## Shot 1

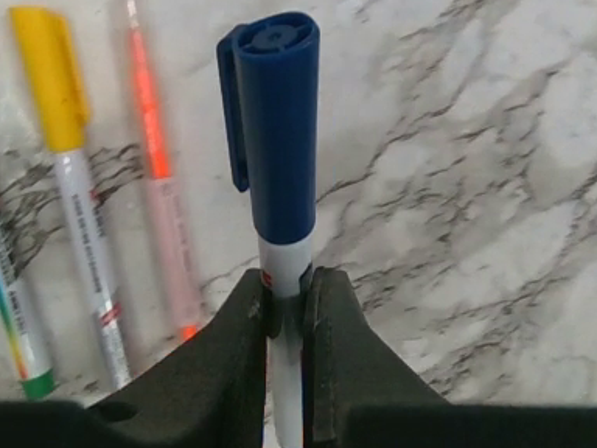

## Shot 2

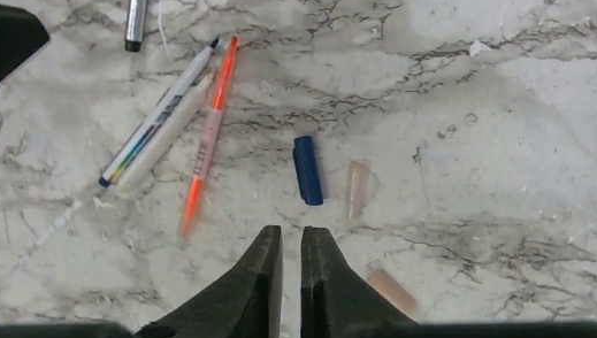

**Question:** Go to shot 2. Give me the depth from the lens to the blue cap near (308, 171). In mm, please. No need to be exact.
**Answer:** ~299 mm

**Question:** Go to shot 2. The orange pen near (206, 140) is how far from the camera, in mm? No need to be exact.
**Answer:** ~317 mm

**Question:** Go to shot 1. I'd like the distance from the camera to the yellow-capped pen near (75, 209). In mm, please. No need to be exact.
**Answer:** ~201 mm

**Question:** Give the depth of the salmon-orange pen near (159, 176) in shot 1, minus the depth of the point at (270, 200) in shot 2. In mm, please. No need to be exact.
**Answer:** -109 mm

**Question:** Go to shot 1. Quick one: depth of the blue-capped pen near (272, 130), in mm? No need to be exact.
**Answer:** ~98 mm

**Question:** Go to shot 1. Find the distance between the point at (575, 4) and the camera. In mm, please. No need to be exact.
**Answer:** ~253 mm

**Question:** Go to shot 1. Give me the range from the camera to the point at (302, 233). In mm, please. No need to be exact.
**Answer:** ~118 mm

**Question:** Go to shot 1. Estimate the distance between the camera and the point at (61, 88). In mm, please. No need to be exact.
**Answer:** ~194 mm

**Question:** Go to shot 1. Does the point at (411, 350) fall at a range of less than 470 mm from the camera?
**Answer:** yes

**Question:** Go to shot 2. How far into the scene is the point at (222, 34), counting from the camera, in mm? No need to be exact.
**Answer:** ~310 mm

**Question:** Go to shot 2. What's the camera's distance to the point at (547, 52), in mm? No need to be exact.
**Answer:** ~251 mm

